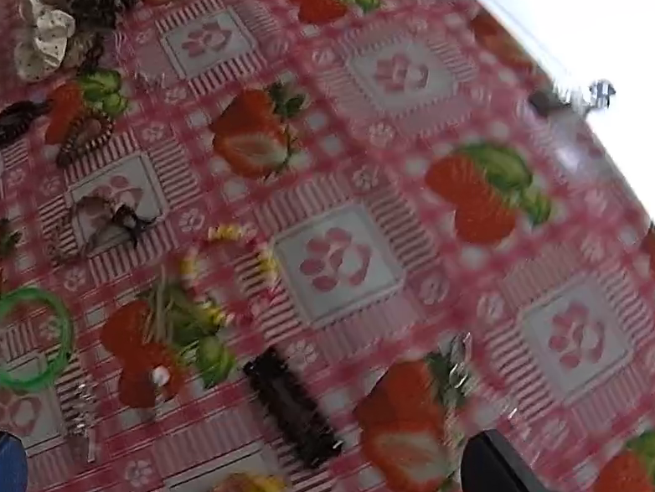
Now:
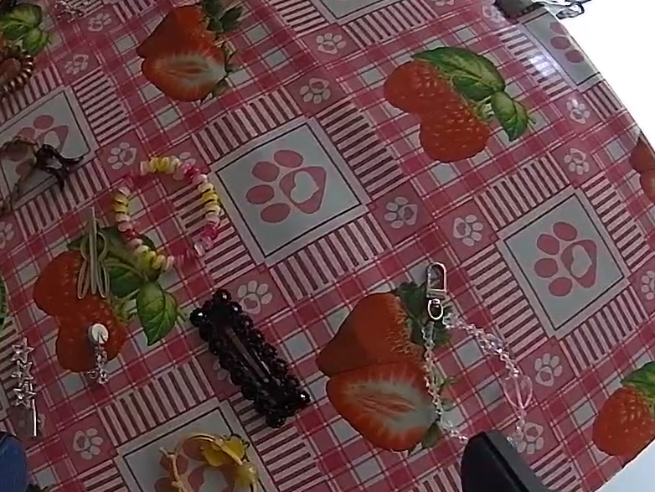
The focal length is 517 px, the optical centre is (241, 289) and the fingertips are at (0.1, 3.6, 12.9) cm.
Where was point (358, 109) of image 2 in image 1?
[401, 195]
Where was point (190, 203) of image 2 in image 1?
[250, 269]
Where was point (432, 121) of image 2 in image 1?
[466, 208]
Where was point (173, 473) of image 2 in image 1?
out of view
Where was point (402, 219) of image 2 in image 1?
[434, 295]
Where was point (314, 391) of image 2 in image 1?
[347, 441]
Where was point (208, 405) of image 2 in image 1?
[252, 446]
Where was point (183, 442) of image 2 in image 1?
[227, 478]
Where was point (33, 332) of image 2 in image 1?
[97, 369]
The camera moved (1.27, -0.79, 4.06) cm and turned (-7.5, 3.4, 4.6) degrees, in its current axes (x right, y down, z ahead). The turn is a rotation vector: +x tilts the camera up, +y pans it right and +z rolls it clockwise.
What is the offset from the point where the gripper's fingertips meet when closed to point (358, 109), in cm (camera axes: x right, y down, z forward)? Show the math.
Same point in image 1: (401, 195)
Lens distortion: too large to triangulate
Depth ≈ 29.7 cm
Right of the camera ≈ 7.1 cm
Down from the camera ≈ -11.0 cm
From the fingertips = (right, down, depth) - fingertips = (7.1, -11.0, 29.7) - (0.1, 3.6, 12.9) = (7.0, -14.6, 16.8) cm
Between the fingers? no
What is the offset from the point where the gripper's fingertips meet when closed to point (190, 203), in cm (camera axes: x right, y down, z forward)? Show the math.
Same point in image 1: (250, 269)
Lens distortion: small
With the camera's turn undone = (250, 269) rotated by (7.5, -3.4, -4.6) degrees = (215, 201)
Disparity in x = 215 - 190 = 25 px
Pixels from centre = 215 - 241 = -26 px
Depth = (focal length * move right - pixels from centre * move ahead) / disparity = (517 * 1.27 - (-26) * 4.06) / 25 = (656.59 - (-105.56)) / 25 = 762.15 / 25 = 30.5 cm
Right of the camera = (x - centre x) * depth / focal length = (190 - 241) * 30.5 / 517 = -3.0 cm
Down from the camera = (y - centre y) * depth / focal length = (203 - 289) * 30.5 / 517 = -5.1 cm
From the fingertips = (right, down, depth) - fingertips = (-3.0, -5.1, 30.5) - (0.1, 3.6, 12.9) = (-3.1, -8.7, 17.6) cm
Between the fingers? no
